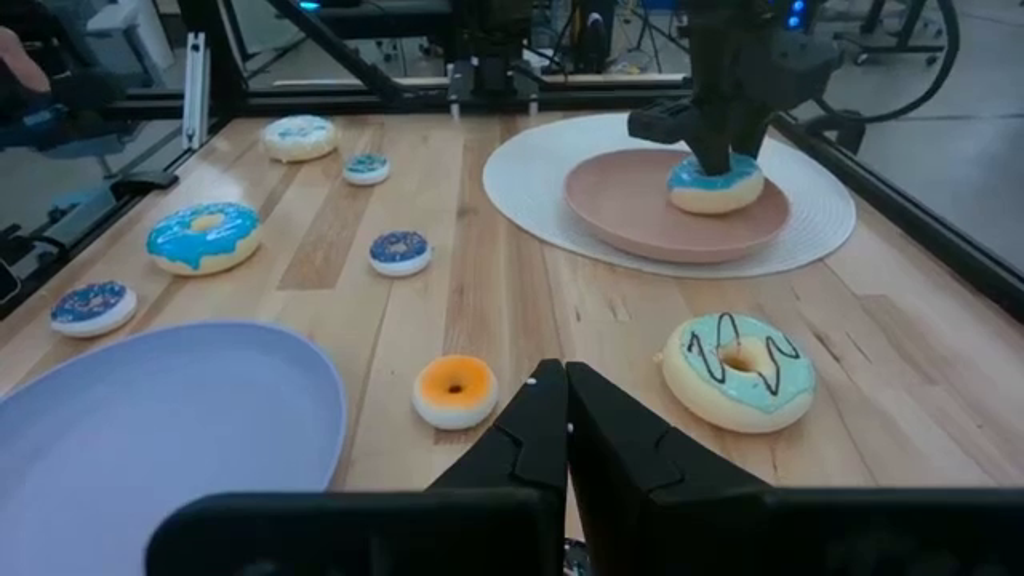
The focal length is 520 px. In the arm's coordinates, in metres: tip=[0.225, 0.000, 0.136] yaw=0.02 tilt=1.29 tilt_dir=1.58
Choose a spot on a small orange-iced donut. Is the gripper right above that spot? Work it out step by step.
Small orange-iced donut: pixel (456, 383)
Going straight down, the gripper lands: below the picture
Gap right in the picture ≈ -0.038 m
Gap up in the picture ≈ 0.134 m
Picture right, in the arm's axes = (cos(yaw), sin(yaw)) = (cos(0.02), sin(0.02)) = (1.000, 0.020)
Picture up, in the arm's axes = (-sin(yaw), cos(yaw)) = (-0.020, 1.000)
Move = gap right × picture right + gap up × picture up = -0.038 × (1.000, 0.020) + 0.134 × (-0.020, 1.000) = (-0.041, 0.133) m
Goal = tip + move = (0.225, 0.000) + (-0.041, 0.133) = (0.184, 0.133) m
Distance to move = √((-0.041)² + 0.133²) = 0.139 m
Lined up (within 0.02 m)? 0.139 ≥ 0.02, so no
